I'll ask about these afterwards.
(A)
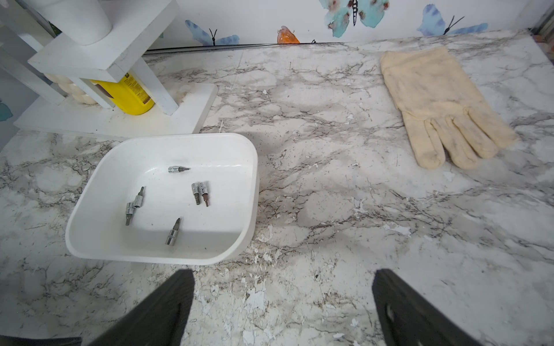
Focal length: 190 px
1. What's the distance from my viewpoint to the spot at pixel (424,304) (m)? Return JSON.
{"result_m": 0.073}
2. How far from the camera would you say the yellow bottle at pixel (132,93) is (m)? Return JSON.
{"result_m": 0.351}
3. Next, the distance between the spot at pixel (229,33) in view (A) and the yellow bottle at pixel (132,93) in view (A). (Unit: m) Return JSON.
{"result_m": 0.280}
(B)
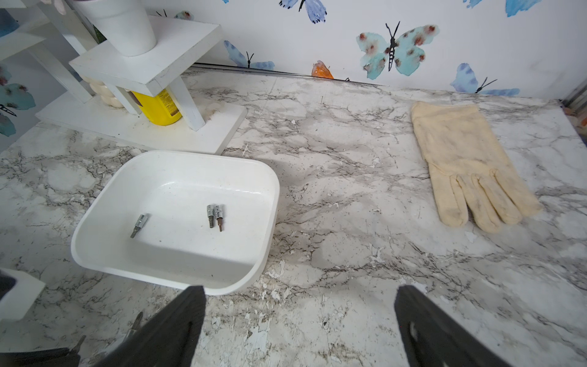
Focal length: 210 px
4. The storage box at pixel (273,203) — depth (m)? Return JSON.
{"result_m": 0.256}
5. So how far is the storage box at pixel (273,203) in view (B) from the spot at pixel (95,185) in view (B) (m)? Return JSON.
{"result_m": 0.352}
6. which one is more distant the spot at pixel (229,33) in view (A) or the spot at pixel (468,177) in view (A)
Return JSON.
{"result": "spot at pixel (229,33) in view (A)"}
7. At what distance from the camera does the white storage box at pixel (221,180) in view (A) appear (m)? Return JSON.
{"result_m": 0.318}
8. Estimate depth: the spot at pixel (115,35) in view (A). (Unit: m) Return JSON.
{"result_m": 0.248}
